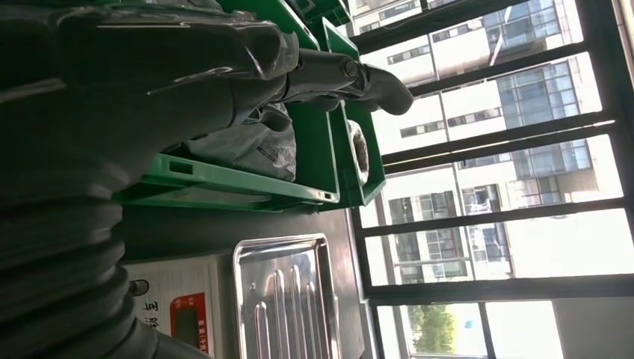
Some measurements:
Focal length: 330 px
Let me know the depth of pixel (x=332, y=171). [cm] Answer in JSON.
=> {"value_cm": 45.1}
depth from camera for pixel (x=173, y=283)
[cm] Answer in JSON.
=> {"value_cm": 24.3}
Depth estimate for pixel (x=631, y=191), please. [cm] Answer in JSON.
=> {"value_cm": 146.7}
What's the depth to pixel (x=157, y=321) (cm)? Answer in JSON.
=> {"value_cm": 23.2}
